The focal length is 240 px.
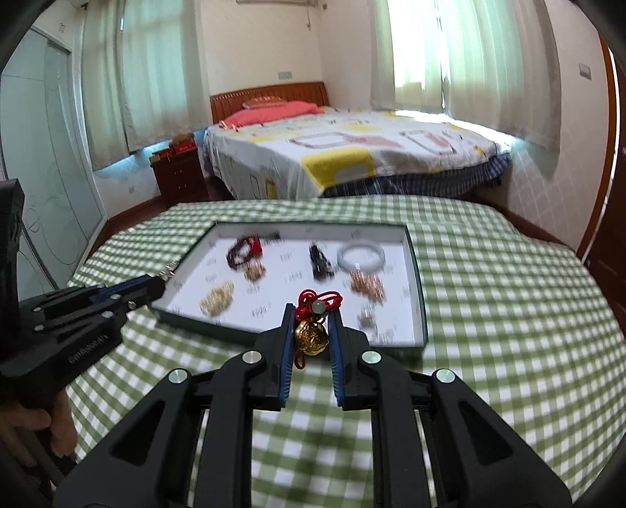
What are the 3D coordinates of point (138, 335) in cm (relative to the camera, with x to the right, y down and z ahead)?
(-23.8, 11.5, 25.2)

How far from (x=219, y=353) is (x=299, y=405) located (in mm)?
107

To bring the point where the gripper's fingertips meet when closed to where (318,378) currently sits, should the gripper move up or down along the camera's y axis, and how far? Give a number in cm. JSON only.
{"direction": "down", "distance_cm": 8.3}

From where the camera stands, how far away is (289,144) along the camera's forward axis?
2.435 ft

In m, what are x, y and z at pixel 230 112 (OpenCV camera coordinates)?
(-0.841, -1.425, 2.066)

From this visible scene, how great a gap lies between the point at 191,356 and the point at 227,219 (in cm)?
32.7

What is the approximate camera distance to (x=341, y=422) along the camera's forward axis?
168mm

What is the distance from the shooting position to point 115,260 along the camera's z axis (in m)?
0.416

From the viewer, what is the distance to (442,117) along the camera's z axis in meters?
1.372

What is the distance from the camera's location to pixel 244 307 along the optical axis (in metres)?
0.287

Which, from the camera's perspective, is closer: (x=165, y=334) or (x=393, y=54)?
(x=165, y=334)

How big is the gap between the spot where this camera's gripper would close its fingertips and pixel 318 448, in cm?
12.7

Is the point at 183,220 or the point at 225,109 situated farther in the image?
the point at 225,109

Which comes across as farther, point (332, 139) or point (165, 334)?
point (332, 139)

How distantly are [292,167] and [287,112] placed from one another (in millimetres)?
1680

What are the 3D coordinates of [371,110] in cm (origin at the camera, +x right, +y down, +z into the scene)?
(55.8, -135.4, 197.1)

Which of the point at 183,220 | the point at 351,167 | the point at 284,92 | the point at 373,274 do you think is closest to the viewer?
the point at 373,274

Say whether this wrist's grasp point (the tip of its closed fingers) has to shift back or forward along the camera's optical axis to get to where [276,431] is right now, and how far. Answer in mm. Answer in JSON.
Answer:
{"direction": "forward", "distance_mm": 35}

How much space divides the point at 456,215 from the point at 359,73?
2.229 metres

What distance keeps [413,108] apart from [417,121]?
35.3 centimetres

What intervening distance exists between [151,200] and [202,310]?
248.5cm

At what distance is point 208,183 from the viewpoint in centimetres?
223.2

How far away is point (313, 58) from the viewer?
221.0 cm

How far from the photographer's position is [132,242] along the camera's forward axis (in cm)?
47.1

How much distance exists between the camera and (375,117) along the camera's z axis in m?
1.445

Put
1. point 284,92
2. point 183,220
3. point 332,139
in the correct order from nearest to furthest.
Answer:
point 183,220 < point 332,139 < point 284,92

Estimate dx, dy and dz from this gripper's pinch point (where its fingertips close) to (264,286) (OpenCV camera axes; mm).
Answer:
(-65, 9, 187)
